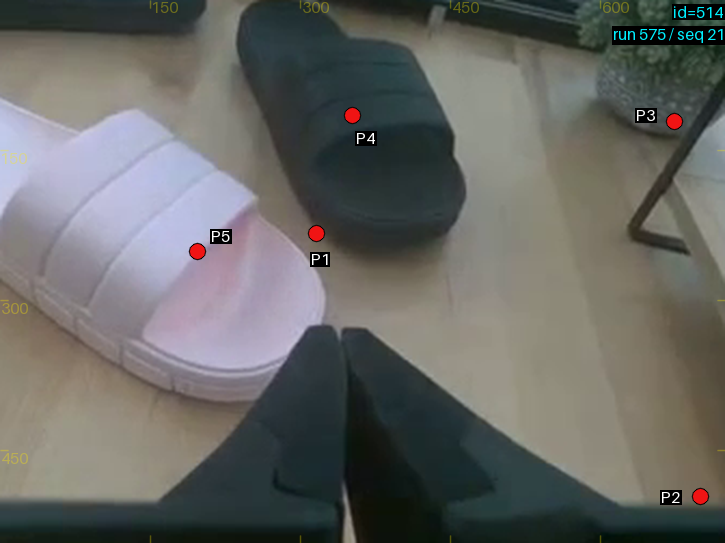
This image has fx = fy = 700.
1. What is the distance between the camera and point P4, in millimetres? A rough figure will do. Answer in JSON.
{"value_mm": 360}
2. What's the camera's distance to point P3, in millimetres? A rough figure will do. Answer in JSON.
{"value_mm": 514}
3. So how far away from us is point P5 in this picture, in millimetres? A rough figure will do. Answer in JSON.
{"value_mm": 266}
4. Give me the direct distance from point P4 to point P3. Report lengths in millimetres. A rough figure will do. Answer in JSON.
{"value_mm": 267}
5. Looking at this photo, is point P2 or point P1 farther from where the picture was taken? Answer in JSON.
{"value": "point P1"}
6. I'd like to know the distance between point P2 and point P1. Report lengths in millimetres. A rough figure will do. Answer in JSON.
{"value_mm": 204}
